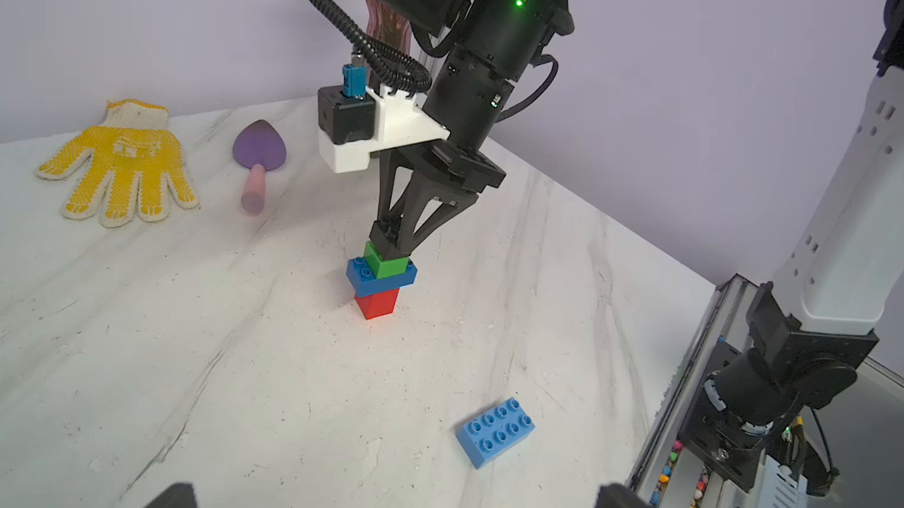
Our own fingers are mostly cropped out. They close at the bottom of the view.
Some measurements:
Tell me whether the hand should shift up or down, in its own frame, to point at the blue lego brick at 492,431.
down
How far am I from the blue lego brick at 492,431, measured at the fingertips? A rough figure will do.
278 mm
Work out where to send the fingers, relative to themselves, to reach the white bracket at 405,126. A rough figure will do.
right: 1 mm, up: 48 mm, forward: 239 mm
